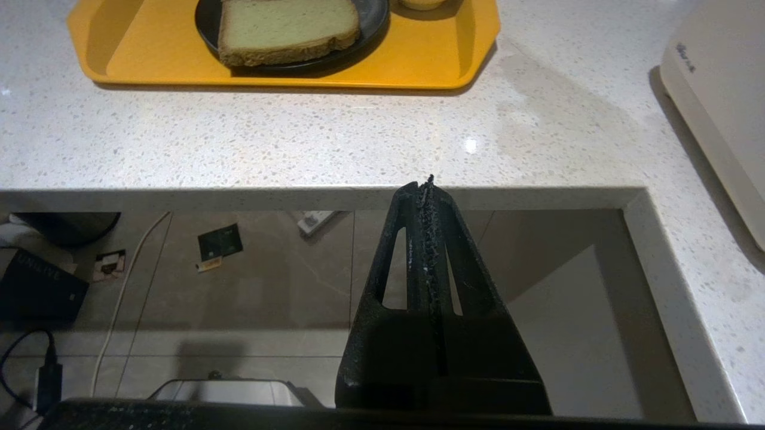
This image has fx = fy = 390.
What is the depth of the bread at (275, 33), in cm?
37.0
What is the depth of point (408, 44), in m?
0.412
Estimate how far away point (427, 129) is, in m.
0.358
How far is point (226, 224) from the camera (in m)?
1.299
